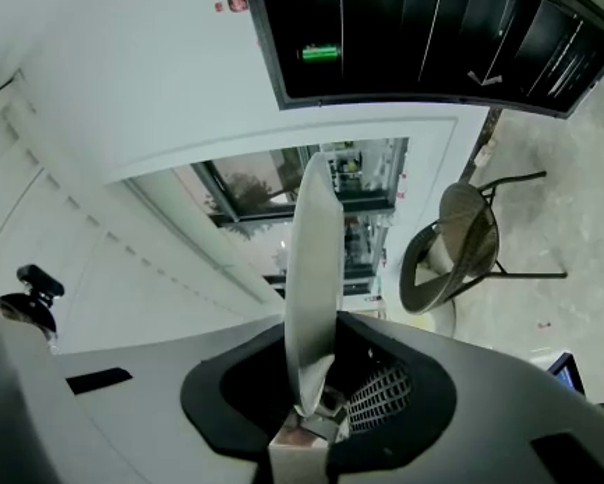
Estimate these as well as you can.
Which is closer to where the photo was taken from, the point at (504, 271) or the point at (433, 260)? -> The point at (504, 271).
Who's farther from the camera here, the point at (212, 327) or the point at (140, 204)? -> The point at (212, 327).
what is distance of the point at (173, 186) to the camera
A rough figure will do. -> 1.5 m.
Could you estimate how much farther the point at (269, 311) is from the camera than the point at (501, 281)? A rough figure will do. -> 3.7 m.
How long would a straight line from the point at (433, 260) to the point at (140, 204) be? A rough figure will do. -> 2.7 m.
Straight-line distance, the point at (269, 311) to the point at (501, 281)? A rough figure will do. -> 4.3 m.
